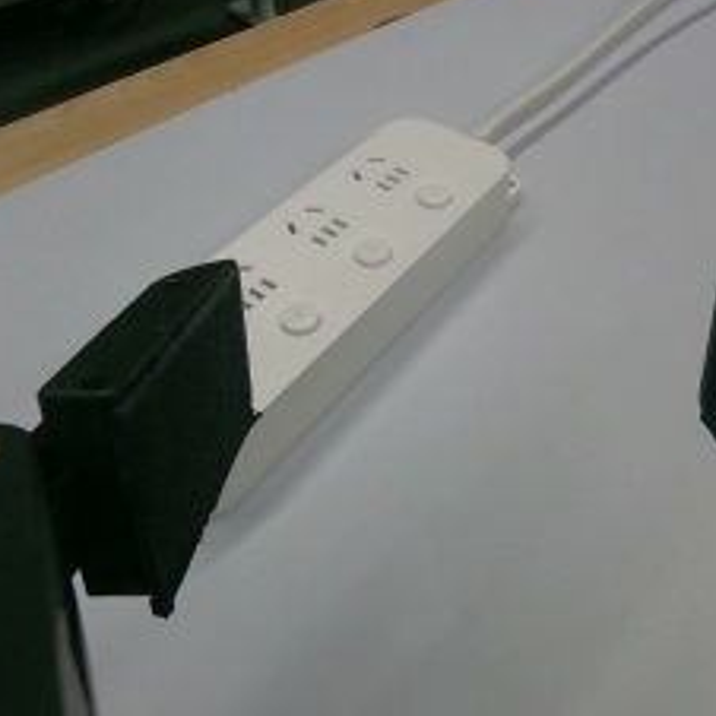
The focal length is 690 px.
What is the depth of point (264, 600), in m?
0.217
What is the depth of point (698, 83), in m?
0.414
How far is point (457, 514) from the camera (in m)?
0.235
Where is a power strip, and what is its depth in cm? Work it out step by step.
Pixel: (359, 248)
Edges: (252, 230), (378, 350)
Size in pixels = sqrt((378 - 252)^2 + (350 - 230)^2) = 174 px
Physical size ≈ 7.2 cm
Distance = focal length * physical size / size in pixels = 690 * 7.2 / 174 = 28.6 cm
